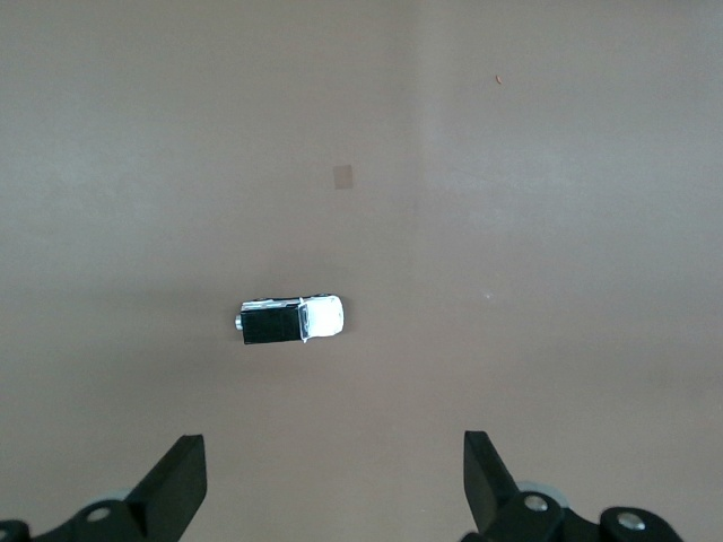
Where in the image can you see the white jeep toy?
[290, 322]

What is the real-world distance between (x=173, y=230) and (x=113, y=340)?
17.0cm

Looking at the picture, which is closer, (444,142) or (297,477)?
(444,142)

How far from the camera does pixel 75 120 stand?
0.546m

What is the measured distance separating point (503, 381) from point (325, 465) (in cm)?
27.3

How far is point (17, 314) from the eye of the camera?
57.2cm

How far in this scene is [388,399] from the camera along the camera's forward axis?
1.966 ft

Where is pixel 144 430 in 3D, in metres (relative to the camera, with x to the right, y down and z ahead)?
(-0.303, 0.213, 0.596)

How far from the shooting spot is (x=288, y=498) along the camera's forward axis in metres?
0.613

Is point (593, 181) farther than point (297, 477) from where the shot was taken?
No

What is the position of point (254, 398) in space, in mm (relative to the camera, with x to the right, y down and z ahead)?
(-150, 166, 595)

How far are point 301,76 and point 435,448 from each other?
0.527 m

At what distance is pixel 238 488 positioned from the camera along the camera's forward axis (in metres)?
0.609

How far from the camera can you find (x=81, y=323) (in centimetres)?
57.6

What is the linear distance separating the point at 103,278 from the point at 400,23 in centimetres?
50.2

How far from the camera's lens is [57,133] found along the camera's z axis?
548 mm

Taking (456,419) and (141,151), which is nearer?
(141,151)

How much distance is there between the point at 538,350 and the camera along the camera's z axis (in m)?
0.596
